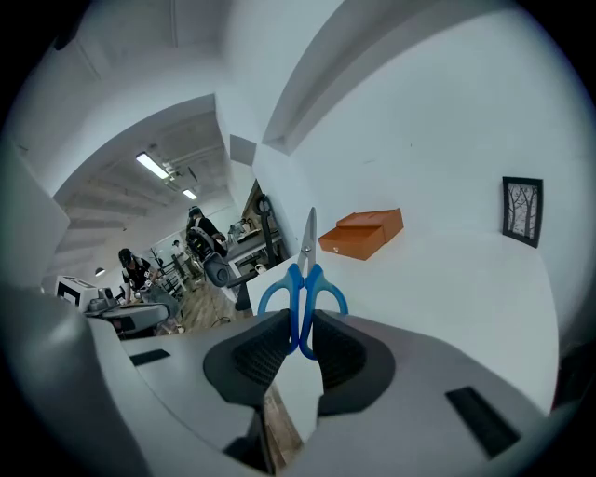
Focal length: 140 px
Along the viewing direction, how far away is the spot at pixel [380, 149]?
0.442 m
Estimate the camera's range to the spot at pixel [423, 232].
0.407 m
dist the spot at pixel [354, 234] to the spot at pixel [289, 214]?
0.571 m
Give me the range from the camera to the spot at pixel [298, 215].
1.078 m
Are the camera and the spot at pixel [378, 140] separated by more than 0.3 m? (Y/N)
Y
In this picture, how far from the camera is the spot at pixel [289, 214]?
1.050 m
i need the depth for the spot at pixel [408, 287]
0.246 m
Camera-to-spot at pixel [354, 234] range?
0.607 m
